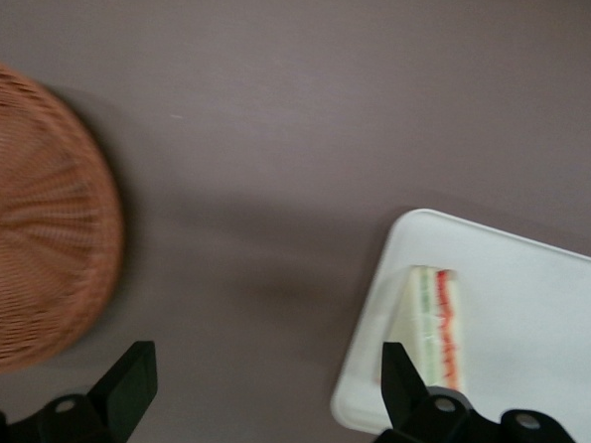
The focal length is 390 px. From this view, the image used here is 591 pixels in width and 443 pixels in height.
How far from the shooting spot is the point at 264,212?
40.0 cm

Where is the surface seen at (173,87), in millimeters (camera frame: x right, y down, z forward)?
(-119, -130, 375)

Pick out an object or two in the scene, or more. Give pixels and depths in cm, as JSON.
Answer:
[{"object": "tray", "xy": [536, 308], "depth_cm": 42.8}, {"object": "sandwich", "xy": [435, 324], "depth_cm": 37.3}, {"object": "basket", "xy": [41, 248], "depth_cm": 38.9}]

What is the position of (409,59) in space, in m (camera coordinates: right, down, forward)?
(0.113, -0.160, 0.377)

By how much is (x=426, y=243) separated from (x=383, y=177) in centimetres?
8.5

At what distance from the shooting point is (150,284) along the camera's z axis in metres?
0.410

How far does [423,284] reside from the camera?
0.398m

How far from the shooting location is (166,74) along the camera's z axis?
37.3 centimetres

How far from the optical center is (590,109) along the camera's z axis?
391 mm

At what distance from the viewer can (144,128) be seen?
1.250 ft

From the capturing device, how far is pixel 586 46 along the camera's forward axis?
37.9 centimetres

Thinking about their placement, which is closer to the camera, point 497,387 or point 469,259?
point 469,259

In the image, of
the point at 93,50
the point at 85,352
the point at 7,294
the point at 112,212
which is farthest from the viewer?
the point at 85,352

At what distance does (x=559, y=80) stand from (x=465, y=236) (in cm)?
18.2

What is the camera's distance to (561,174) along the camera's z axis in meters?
0.402

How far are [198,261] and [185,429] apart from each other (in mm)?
203

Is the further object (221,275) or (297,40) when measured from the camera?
(221,275)

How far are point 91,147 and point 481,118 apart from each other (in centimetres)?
37.1
